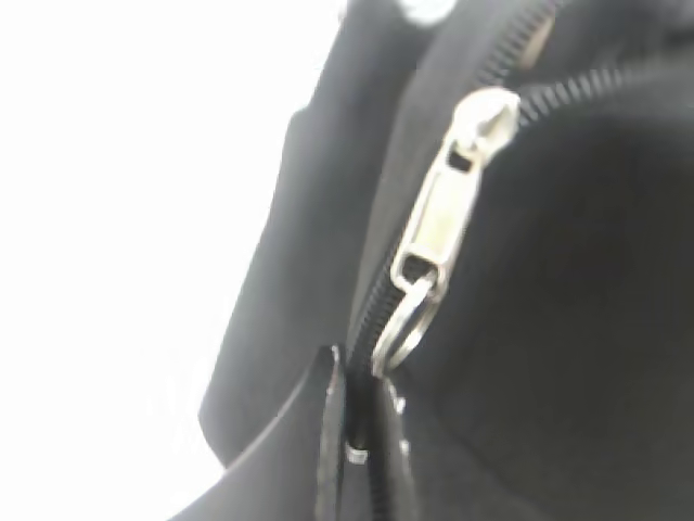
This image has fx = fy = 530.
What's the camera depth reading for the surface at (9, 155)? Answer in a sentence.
From the lens, the surface at (9, 155) is about 24.3 centimetres away.
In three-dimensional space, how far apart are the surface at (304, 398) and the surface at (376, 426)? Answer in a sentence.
The surface at (304, 398) and the surface at (376, 426) sit about 1.3 centimetres from each other.
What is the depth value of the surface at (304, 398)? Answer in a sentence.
The estimated depth of the surface at (304, 398) from the camera is 9.3 centimetres.
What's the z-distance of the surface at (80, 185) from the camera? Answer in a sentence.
Judging by eye, the surface at (80, 185) is 24.6 centimetres from the camera.
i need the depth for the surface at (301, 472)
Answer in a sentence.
The surface at (301, 472) has a depth from the camera of 7.2 centimetres.
